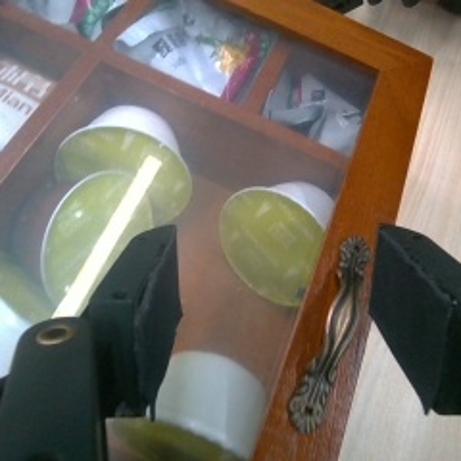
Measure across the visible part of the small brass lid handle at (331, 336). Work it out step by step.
Real span ≈ 5.8 cm
Opposite edges: (300, 431), (363, 241)
Span in the image = √((363 - 300)² + (431 - 241)²) = 200 px
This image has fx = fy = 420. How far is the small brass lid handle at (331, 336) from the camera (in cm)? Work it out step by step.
Depth = focal length · real span / span in the image = 420 · 5.8 / 200 = 12.2 cm
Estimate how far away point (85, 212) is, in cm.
12.5
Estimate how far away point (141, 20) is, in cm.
17.7
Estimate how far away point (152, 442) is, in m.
0.093
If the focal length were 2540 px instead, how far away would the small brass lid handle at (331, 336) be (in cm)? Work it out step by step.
Depth = focal length · real span / span in the image = 2540 · 5.8 / 200 = 73.7 cm
